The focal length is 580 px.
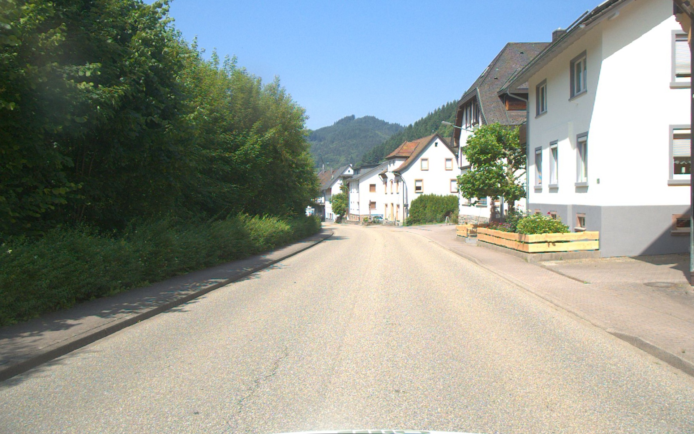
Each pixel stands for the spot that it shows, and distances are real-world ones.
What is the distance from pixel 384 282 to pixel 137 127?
6.96 m

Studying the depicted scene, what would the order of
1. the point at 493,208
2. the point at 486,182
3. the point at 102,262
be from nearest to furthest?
the point at 102,262 → the point at 486,182 → the point at 493,208

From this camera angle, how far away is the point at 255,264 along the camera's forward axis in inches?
768

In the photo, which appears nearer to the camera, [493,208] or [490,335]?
[490,335]

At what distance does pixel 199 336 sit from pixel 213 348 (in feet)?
3.04

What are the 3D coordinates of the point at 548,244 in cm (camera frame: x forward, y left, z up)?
(1901, -638, -96)

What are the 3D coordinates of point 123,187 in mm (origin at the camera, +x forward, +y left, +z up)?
(15780, 6199, 672)

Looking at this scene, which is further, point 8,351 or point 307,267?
point 307,267

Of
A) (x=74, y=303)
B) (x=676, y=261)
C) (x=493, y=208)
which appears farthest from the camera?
(x=493, y=208)

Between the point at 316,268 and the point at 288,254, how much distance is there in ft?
20.2

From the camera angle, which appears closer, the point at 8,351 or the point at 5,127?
the point at 8,351

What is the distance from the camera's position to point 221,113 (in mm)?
30426

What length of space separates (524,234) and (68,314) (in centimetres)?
1454

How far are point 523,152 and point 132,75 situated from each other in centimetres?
2377

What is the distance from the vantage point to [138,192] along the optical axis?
19.2 metres

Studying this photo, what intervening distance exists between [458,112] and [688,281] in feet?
111

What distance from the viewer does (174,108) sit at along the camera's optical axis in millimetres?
17338

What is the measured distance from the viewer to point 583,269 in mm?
15950

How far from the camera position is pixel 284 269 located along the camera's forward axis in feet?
60.3

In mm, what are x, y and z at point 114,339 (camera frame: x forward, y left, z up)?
(8421, 3442, -1730)

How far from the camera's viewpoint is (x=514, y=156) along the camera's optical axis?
33234 millimetres

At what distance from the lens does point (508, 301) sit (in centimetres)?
1101

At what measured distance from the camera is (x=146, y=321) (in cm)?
948
